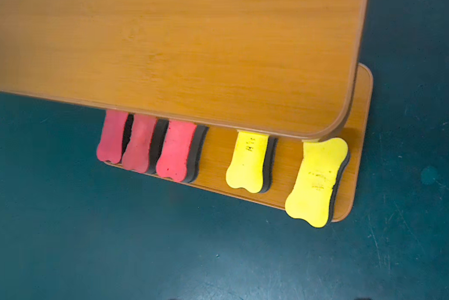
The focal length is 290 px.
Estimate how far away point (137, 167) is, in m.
0.307
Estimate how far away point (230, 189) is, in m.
0.293
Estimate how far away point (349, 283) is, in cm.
24.5
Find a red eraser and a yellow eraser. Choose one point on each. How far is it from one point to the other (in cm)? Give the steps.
Red eraser: pixel (110, 146), depth ~ 32.1 cm
Yellow eraser: pixel (310, 200), depth ~ 23.8 cm
Offset in the image plane ~ 21.2 cm
Depth offset = 32.1 - 23.8 = 8.3 cm
Distance = sqrt(offset in the image plane**2 + depth offset**2) = sqrt(21.2**2 + 8.3**2) = 22.8 cm
